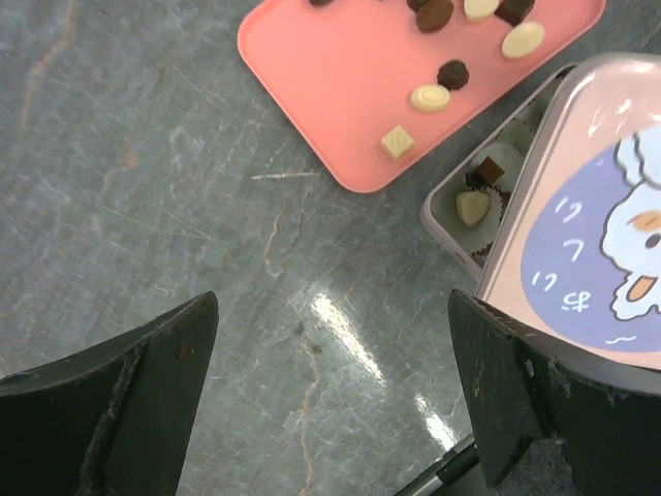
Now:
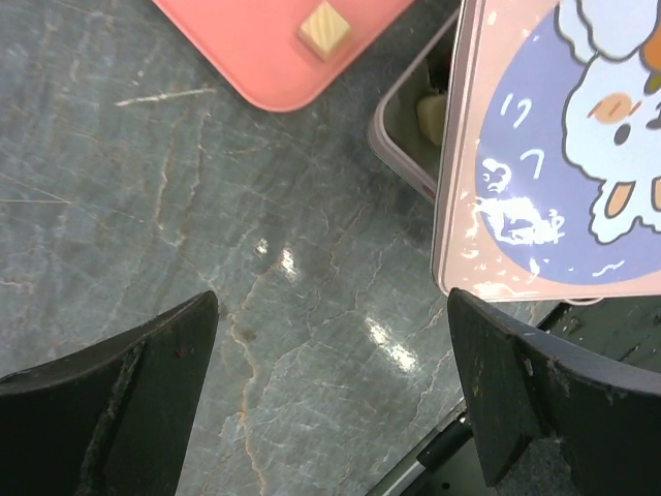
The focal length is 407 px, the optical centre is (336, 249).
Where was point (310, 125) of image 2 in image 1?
[380, 203]
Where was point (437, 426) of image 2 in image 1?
[455, 447]
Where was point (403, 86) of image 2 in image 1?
[446, 184]
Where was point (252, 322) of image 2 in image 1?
[320, 340]
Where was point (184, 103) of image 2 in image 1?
[296, 181]
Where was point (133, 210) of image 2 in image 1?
[251, 248]
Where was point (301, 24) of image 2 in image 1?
[381, 137]
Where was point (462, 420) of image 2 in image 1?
[476, 445]
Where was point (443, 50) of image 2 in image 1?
[478, 161]
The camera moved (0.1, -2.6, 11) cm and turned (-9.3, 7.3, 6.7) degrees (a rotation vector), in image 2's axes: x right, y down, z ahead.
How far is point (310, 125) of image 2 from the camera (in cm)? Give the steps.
Match in image 1: (380, 203)
Lens distortion: small
With the camera's turn undone = (380, 203) rotated by (9.3, -7.3, -6.7) degrees = (319, 133)
Disparity in x = 319 - 310 = 9 px, too small to triangulate
Depth: about 27.9 cm
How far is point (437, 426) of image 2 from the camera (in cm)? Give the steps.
Match in image 1: (455, 447)
Lens distortion: small
With the camera's turn undone = (455, 447) rotated by (9.3, -7.3, -6.7) degrees = (412, 356)
Disparity in y = 356 - 426 = -70 px
Pixels from centre = 356 - 249 = 107 px
Depth = (focal length * move down - pixels from centre * move ahead) / disparity = (407 * (-2.6) - 107 * 11) / (-70) = (-1058.2 - 1177) / (-70) = -2235.2 / (-70) = 31.9 cm
